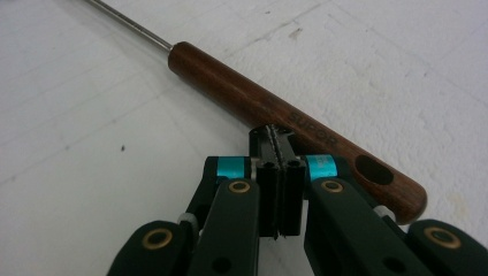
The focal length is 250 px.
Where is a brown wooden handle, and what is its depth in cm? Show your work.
Position in the image: (242, 96)
Edge pixels: (171, 49), (423, 213)
Apparent span = √((423 − 171)² + (213 − 49)²) = 301 px
Physical span ≈ 12.5 cm
Distance = focal length × physical span / apparent span = 250 × 12.5 / 301 = 10.4 cm
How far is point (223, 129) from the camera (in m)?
0.118
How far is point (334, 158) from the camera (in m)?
0.078
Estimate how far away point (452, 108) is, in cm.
12.1
